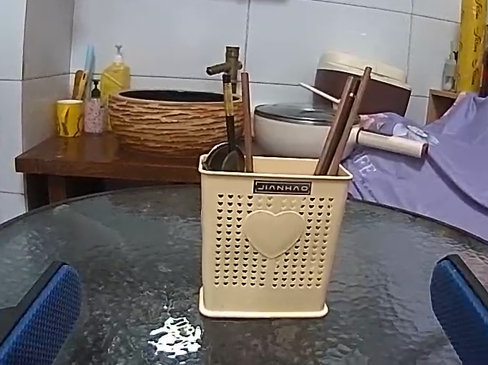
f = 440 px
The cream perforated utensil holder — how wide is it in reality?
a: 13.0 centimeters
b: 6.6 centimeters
a
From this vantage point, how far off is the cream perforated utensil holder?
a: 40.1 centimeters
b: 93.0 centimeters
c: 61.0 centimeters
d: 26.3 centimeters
a
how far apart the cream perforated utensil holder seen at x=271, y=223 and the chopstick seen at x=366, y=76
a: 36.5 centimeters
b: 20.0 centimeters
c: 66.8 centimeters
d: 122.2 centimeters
b
